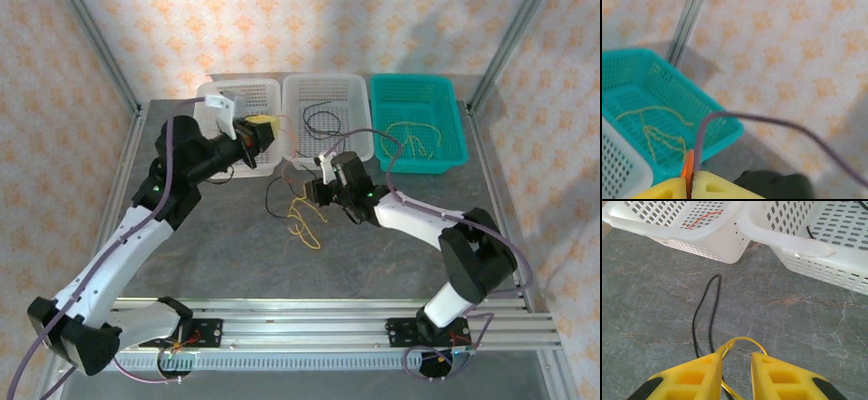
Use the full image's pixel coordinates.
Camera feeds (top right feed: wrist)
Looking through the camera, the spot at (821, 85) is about 74.8 cm away.
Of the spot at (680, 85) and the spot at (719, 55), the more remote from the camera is the spot at (719, 55).
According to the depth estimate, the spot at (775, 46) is 77.8 cm from the camera.
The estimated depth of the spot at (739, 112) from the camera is 88.0 cm.
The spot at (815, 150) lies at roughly 80.0 cm from the camera.
